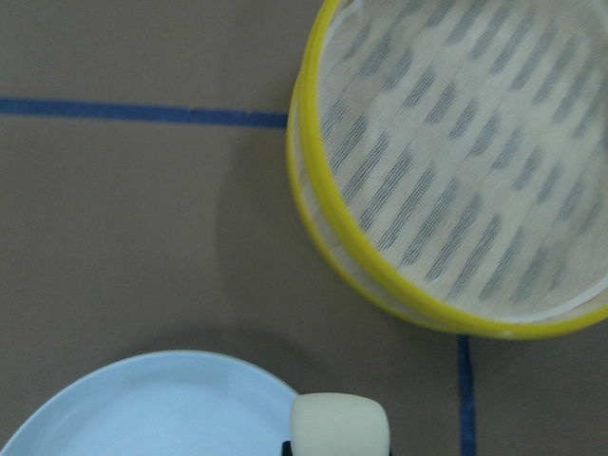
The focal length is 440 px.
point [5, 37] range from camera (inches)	10
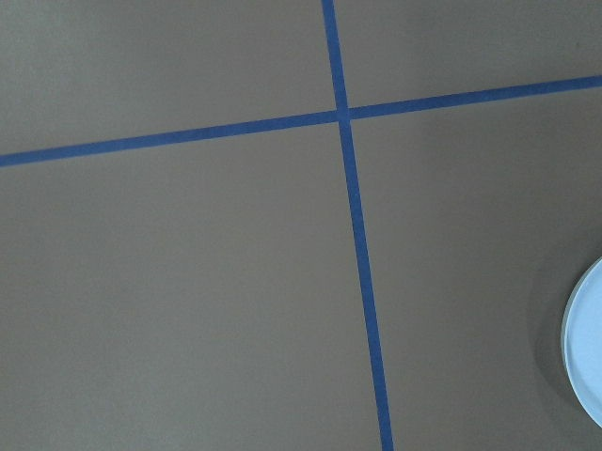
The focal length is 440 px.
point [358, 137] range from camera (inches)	14
